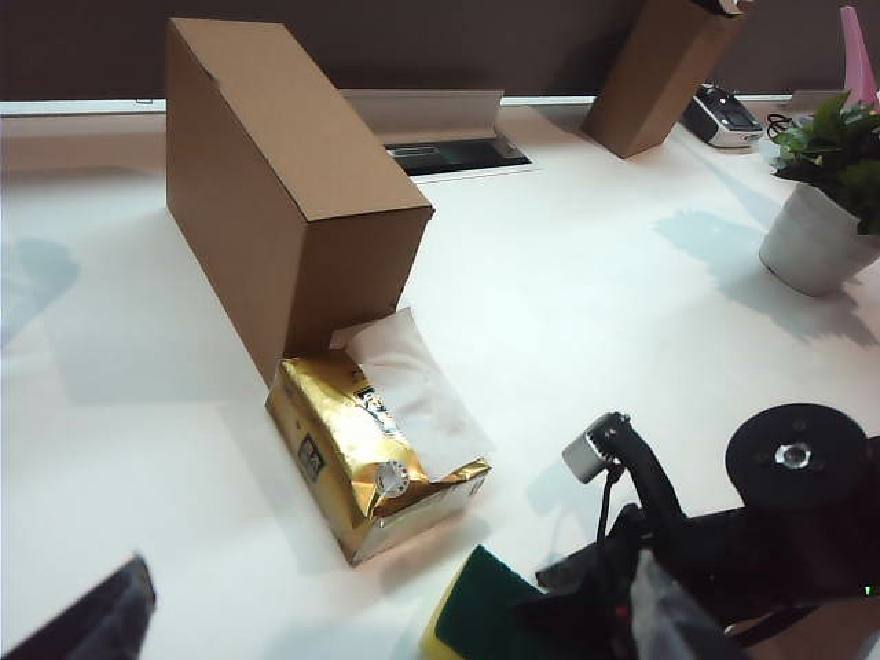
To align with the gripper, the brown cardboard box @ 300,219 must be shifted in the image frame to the right.
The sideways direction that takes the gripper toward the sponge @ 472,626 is right.
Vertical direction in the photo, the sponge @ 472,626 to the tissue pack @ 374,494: up.
